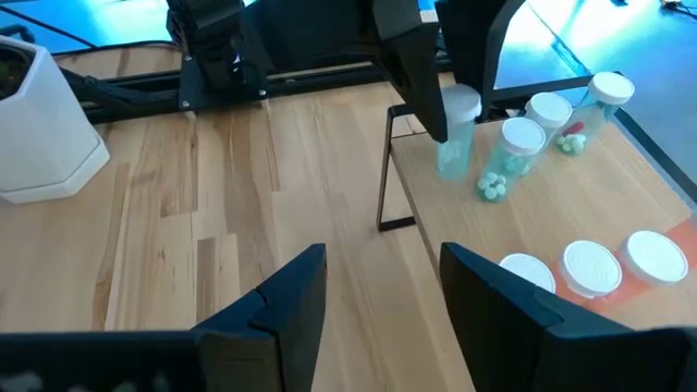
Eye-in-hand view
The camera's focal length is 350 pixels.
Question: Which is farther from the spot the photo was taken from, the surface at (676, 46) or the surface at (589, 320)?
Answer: The surface at (676, 46)

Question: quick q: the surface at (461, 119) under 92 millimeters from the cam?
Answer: Nope

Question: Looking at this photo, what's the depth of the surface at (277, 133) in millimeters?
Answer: Roughly 488 millimeters

